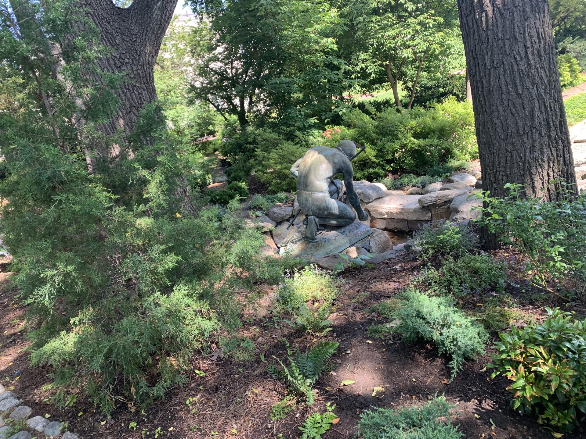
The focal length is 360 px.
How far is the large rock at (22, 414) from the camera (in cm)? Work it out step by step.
Edges: (10, 412), (32, 412)
Physical span ≈ 17.5 cm
Span in pixels = 32 − 10 = 22 px
Depth = focal length × physical span / span in pixels = 360 × 17.5 / 22 = 286.4 cm
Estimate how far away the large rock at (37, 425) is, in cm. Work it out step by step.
Edges: (28, 419), (45, 427)
Physical span ≈ 15.0 cm
Span in pixels = √((45 − 28)² + (427 − 419)²) = 19 px
Depth = focal length × physical span / span in pixels = 360 × 15.0 / 19 = 284.2 cm
